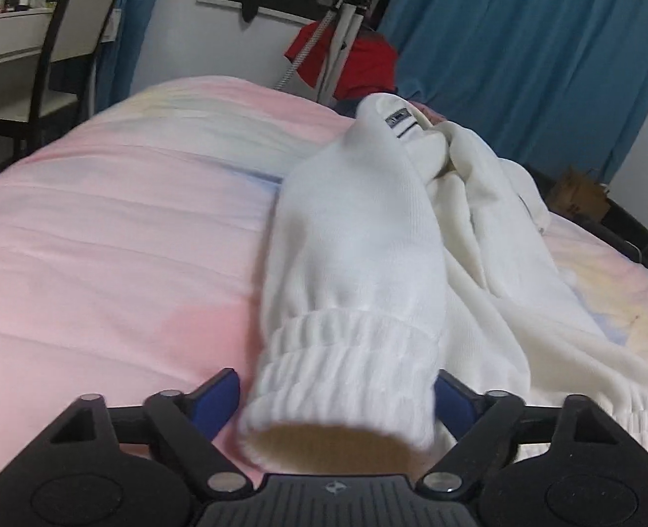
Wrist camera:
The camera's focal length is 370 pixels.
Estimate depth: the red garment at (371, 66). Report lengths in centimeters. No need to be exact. The camera is 127 centimeters from the red garment at (371, 66).
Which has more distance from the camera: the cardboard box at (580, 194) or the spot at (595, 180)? My answer is the spot at (595, 180).
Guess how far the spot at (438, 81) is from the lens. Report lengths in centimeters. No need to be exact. About 157 centimeters from the camera.
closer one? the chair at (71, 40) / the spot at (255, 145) The spot at (255, 145), I think.
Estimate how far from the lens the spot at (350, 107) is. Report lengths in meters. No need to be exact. Close to 1.44 meters.
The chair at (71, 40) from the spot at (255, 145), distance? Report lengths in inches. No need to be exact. roughly 46 inches
